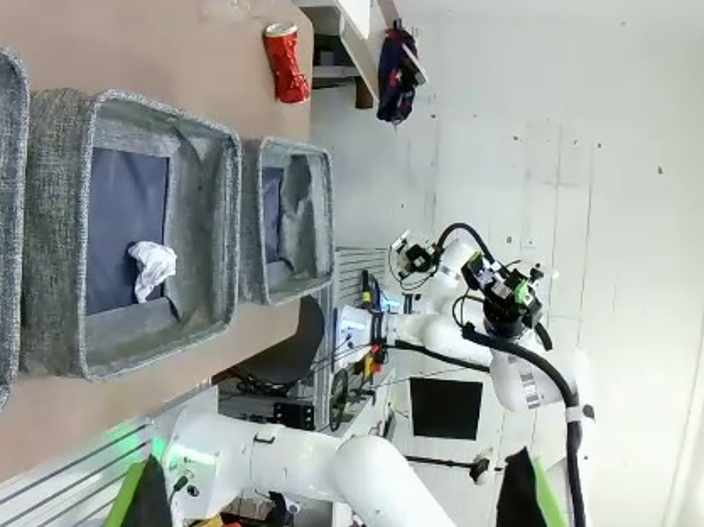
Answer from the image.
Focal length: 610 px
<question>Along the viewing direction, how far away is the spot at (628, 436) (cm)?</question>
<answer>About 349.2 cm</answer>
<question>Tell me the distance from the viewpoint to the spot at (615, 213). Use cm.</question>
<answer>About 345.9 cm</answer>
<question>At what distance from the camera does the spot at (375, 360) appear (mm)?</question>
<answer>About 2552 mm</answer>
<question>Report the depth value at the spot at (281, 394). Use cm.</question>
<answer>About 208.9 cm</answer>
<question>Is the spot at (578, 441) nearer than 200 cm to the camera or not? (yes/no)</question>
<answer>Yes</answer>
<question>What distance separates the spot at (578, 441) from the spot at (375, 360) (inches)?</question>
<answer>About 63.9 in</answer>
